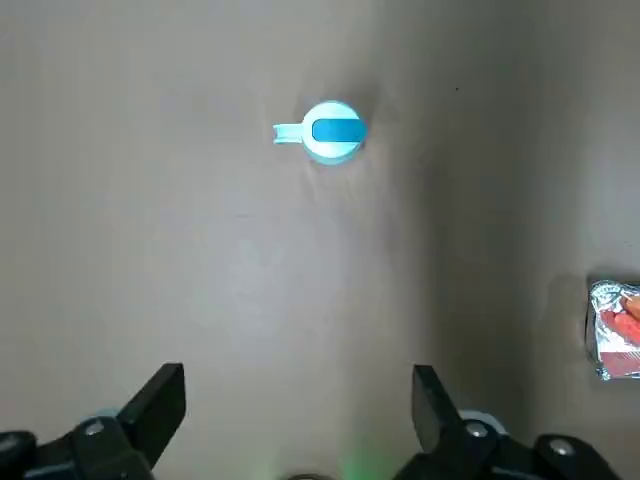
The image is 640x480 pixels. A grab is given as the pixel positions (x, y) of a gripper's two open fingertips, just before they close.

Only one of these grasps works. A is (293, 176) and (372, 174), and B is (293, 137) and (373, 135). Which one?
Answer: B

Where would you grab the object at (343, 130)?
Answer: [[293, 133], [373, 134]]

